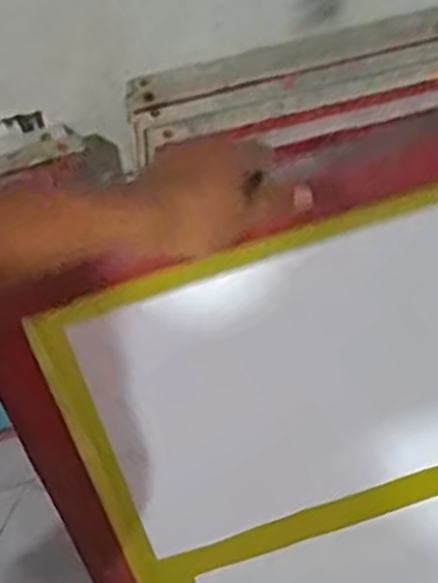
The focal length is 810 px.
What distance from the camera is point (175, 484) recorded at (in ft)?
2.399

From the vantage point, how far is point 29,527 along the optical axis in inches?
53.43

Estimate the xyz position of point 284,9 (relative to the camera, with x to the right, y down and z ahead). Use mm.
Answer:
(68, -288, 941)

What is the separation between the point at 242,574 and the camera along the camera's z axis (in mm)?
782

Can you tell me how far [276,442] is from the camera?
2.453 ft

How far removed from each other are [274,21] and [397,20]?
0.147 m

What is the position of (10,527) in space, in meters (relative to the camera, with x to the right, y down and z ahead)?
(-0.366, 0.412, 1.357)

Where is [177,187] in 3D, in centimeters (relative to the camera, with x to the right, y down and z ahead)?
(-2.5, -5.8, 50.0)

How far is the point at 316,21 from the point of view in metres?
0.974

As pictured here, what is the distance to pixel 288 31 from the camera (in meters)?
0.968

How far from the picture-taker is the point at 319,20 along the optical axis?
97.6 centimetres

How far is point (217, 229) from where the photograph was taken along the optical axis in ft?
1.763

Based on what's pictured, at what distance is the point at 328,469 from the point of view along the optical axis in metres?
0.750
